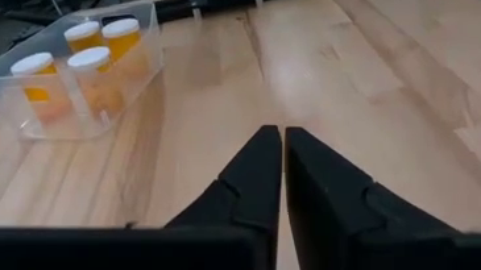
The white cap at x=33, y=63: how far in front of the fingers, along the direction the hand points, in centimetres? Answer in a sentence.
For the fingertips to be even with the white cap at x=33, y=63, the arm must advance 35 cm.
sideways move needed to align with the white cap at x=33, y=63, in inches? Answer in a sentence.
Lining my fingers up with the white cap at x=33, y=63 takes a sideways move of 10 in to the left.
